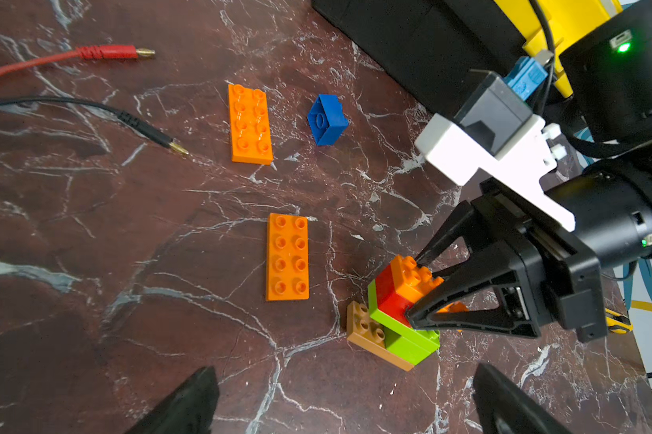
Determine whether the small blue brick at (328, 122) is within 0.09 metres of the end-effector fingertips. No.
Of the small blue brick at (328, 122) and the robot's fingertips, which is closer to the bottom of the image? The robot's fingertips.
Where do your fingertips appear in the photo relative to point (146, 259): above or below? Below.
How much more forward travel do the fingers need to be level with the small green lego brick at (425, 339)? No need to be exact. 0.07 metres.
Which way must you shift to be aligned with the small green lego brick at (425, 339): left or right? Right.
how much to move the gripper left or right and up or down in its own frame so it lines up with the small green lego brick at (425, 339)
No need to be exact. 0.06 metres right / 0.06 metres down.
